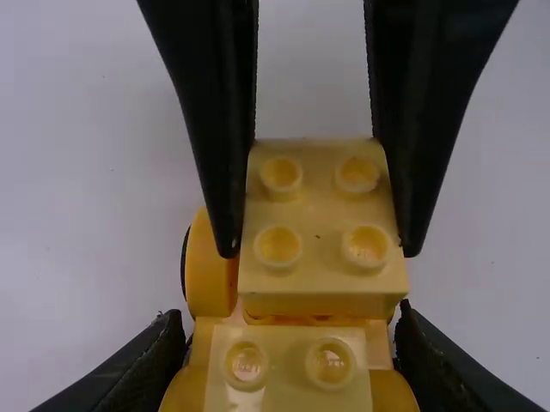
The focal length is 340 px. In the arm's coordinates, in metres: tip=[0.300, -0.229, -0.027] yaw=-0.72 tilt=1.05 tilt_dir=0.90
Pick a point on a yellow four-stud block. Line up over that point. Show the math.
Yellow four-stud block: pixel (320, 223)
Where the gripper would land: (284, 330)
Error right in the image ~ 0.011 m
Error up in the image ~ 0.012 m
Image right, in the arm's axes = (cos(yaw), sin(yaw)) = (cos(-0.72), sin(-0.72)) = (0.752, -0.659)
Image up, in the arm's axes = (-sin(yaw), cos(yaw)) = (0.659, 0.752)
Move = error right * image right + error up * image up = 0.011 * (0.752, -0.659) + 0.012 * (0.659, 0.752) = (0.016, 0.002) m
Target = tip + move = (0.300, -0.229) + (0.016, 0.002) = (0.316, -0.227) m
Length of the move = sqrt(0.016**2 + 0.002**2) = 0.016 m
Lined up to begin with (within 0.02 m)? 0.016 < 0.02, so yes
